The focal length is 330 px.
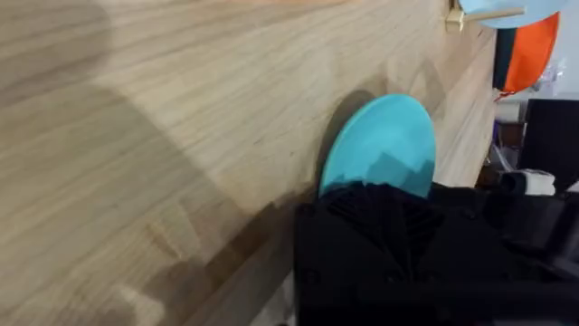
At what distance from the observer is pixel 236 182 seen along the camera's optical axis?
5.39 inches

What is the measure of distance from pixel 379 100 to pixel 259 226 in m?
0.103

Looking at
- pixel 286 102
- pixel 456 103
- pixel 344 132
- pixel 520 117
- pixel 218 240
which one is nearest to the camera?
pixel 218 240

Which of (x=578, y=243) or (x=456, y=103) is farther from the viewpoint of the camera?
(x=456, y=103)

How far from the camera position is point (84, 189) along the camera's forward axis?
0.296 ft

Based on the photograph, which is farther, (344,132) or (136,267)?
(344,132)

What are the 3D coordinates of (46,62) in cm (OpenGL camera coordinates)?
(-5.8, 2.5, -8.0)

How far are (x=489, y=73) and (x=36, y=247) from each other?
0.831m

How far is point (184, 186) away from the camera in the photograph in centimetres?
11.6

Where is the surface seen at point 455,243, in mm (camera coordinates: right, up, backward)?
(74, -34, -144)

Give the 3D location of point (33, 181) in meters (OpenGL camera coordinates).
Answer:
(-0.062, -0.004, -0.081)

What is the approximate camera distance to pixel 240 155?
0.137 m

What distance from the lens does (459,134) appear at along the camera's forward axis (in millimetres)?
523

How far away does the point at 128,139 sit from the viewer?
98 millimetres

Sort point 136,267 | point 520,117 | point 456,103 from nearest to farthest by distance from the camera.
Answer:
1. point 136,267
2. point 456,103
3. point 520,117

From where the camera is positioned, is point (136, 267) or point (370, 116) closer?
point (136, 267)

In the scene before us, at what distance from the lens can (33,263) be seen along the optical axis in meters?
0.083

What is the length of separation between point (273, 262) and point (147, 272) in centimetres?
7.1

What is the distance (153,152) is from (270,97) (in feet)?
0.198

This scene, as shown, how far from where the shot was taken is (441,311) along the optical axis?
0.338 feet

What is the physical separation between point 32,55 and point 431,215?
16.5 cm

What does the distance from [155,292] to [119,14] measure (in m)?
0.088

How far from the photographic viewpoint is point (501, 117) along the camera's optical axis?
204.2 cm
